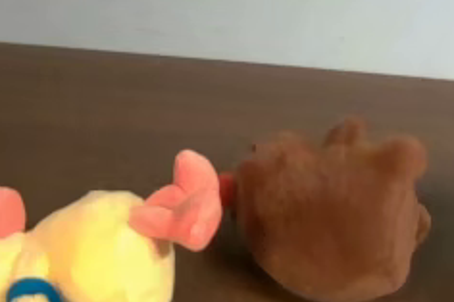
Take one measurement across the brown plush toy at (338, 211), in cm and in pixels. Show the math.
Real size ≈ 10.2 cm
Edges: (235, 218), (421, 207)
Size in pixels = √((421 - 235)² + (218 - 207)²) = 186 px
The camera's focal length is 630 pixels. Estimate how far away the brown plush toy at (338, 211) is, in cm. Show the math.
Distance = focal length · real size / size in pixels = 630 · 10.2 / 186 = 34.5 cm
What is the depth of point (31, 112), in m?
0.507
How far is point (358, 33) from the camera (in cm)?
62.8
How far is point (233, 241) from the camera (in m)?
0.392
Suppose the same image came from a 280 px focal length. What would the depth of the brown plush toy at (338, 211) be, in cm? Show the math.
Distance = focal length · real size / size in pixels = 280 · 10.2 / 186 = 15.4 cm
